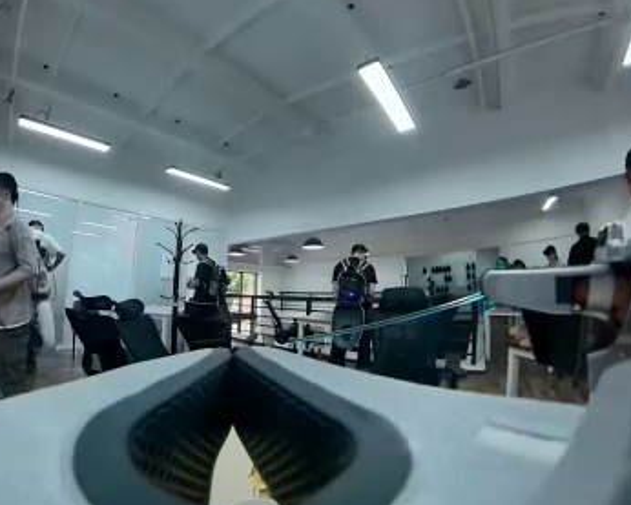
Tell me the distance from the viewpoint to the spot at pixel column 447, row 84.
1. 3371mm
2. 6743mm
1
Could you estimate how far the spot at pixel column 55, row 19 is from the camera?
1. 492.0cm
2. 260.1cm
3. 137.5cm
3
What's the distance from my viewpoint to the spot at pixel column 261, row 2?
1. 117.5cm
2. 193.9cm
2
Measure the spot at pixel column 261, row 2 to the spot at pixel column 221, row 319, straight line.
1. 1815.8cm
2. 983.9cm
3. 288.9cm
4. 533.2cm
3
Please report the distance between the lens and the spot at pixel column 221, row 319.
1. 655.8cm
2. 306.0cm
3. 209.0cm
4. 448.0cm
3
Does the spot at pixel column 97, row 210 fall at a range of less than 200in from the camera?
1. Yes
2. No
1
